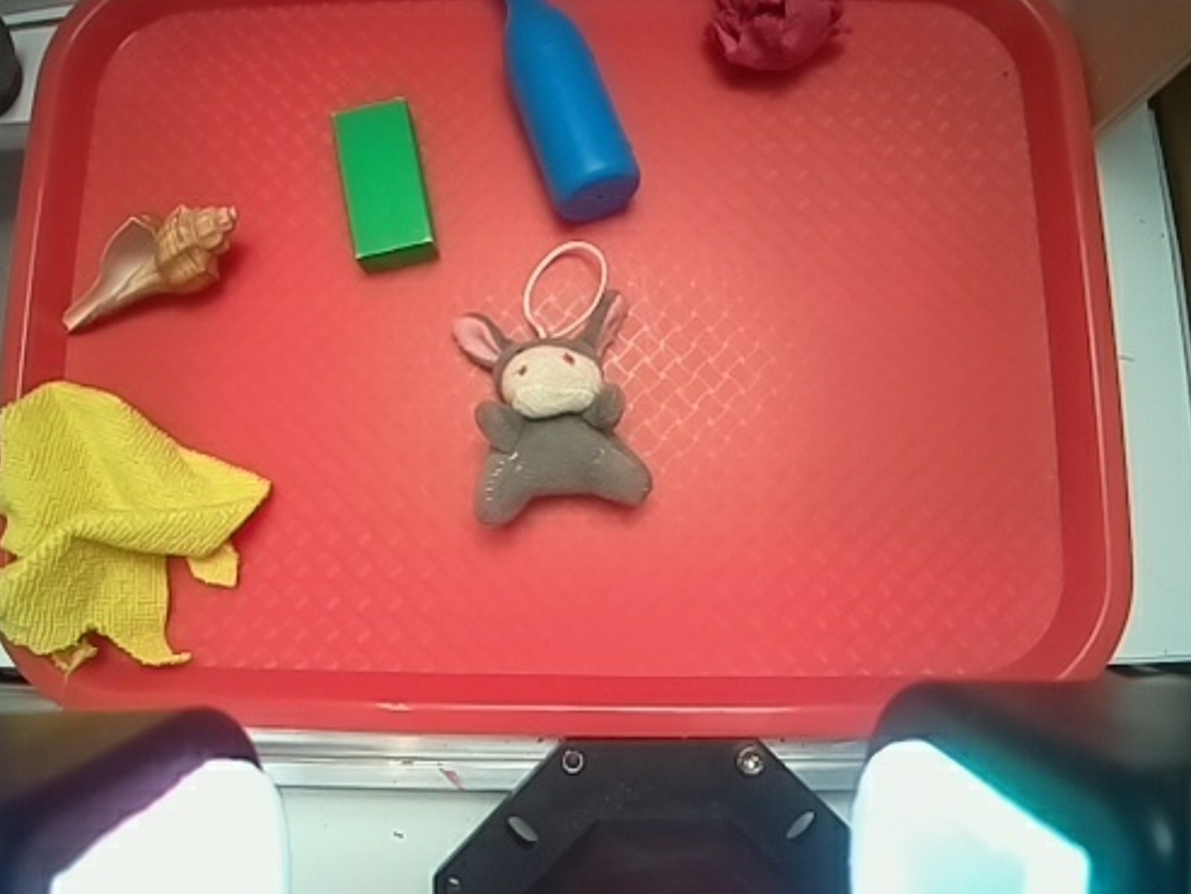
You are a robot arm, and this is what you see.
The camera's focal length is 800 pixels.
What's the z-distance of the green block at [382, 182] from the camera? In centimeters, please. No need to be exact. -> 30 cm.
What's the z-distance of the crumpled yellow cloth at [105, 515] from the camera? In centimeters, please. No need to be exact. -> 28 cm.
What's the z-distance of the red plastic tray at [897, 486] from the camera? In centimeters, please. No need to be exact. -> 30 cm.
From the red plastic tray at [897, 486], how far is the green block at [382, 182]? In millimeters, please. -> 226 mm.
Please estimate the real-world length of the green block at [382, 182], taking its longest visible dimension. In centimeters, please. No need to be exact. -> 6 cm.
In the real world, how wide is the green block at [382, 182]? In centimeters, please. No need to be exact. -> 3 cm.
